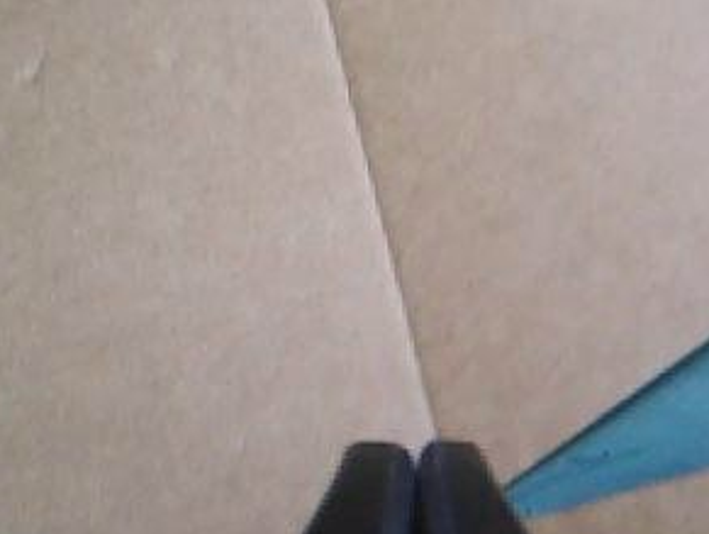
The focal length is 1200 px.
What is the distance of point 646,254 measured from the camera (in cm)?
22.5

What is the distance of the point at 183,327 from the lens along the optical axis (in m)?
0.24

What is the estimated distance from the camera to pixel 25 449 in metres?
0.25

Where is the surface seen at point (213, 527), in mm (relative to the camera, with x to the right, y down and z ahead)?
(-27, 50, 235)

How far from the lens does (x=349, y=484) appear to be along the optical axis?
0.11 m

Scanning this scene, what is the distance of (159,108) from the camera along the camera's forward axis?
0.842 feet

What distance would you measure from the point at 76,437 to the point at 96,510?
1.5cm

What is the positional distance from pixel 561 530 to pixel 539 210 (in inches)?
2.37

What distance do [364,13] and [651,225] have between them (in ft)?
0.24

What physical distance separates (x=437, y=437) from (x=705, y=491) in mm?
49

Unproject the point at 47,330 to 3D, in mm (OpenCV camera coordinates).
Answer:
(-64, 13, 254)

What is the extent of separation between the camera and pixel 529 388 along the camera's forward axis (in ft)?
0.74

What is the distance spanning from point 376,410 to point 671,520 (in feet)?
0.19

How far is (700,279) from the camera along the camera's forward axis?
8.71 inches

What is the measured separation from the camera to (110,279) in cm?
25.2

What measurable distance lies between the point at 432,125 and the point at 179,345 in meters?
0.07

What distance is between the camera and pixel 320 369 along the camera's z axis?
236mm

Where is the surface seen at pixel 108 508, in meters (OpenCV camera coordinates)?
(-0.048, 0.047, 0.242)
